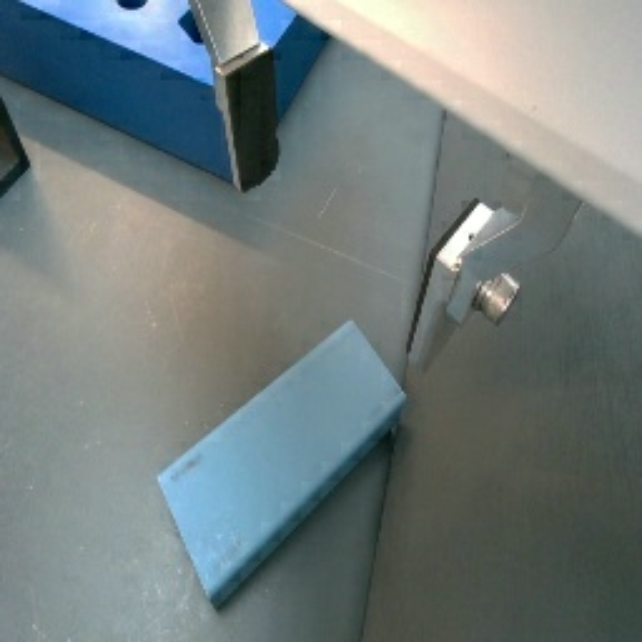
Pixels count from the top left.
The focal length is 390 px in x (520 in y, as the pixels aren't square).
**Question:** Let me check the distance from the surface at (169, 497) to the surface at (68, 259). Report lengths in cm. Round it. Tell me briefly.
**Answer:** Best guess: 13 cm.

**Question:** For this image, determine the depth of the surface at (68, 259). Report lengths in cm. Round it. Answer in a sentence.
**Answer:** Its depth is about 22 cm.

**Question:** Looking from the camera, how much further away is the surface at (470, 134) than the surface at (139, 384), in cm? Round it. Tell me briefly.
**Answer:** 8 cm more distance.

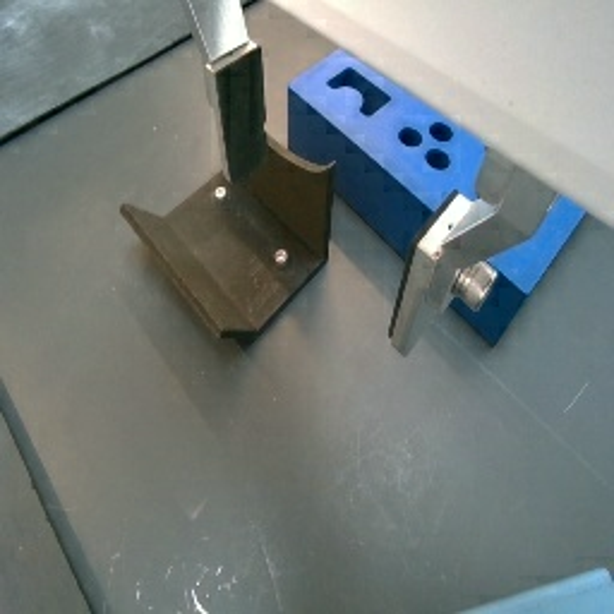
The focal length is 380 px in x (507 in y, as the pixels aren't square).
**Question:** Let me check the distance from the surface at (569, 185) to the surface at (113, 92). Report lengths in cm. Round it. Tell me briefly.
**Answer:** Best guess: 45 cm.

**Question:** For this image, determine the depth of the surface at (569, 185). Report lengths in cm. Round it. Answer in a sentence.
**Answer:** Its depth is about 6 cm.

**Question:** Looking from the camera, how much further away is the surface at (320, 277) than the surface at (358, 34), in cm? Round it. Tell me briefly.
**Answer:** 22 cm more distance.

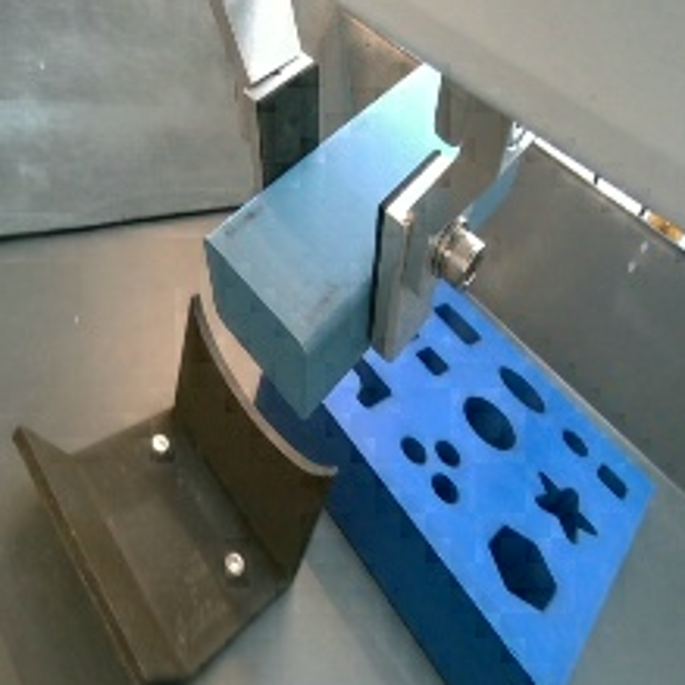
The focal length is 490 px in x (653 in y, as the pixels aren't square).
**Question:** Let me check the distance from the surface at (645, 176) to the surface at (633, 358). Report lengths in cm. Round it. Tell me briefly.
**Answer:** Best guess: 55 cm.

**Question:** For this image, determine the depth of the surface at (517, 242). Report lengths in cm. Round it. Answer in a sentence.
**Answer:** Its depth is about 60 cm.

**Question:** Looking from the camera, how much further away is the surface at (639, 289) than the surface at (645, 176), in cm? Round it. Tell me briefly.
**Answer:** 47 cm more distance.

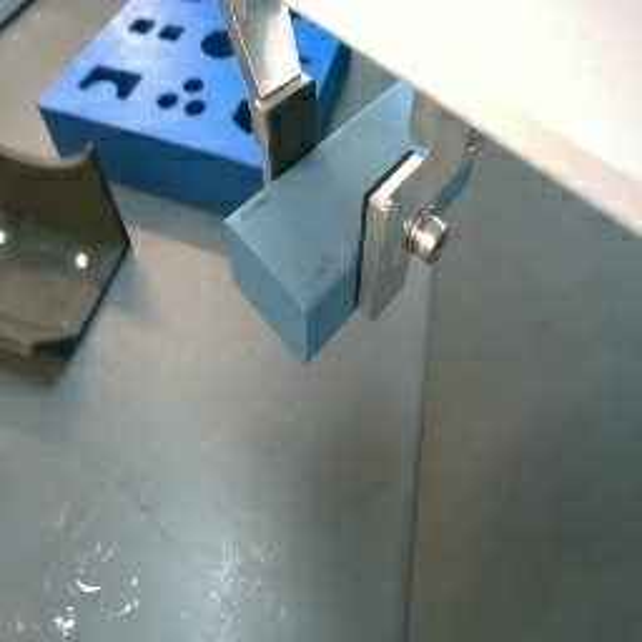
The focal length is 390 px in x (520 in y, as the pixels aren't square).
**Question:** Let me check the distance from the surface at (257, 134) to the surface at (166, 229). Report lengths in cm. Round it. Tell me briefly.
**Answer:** Best guess: 23 cm.

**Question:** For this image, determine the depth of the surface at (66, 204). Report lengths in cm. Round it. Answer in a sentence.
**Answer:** Its depth is about 31 cm.

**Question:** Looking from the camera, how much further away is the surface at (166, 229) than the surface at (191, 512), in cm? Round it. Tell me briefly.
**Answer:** 10 cm more distance.

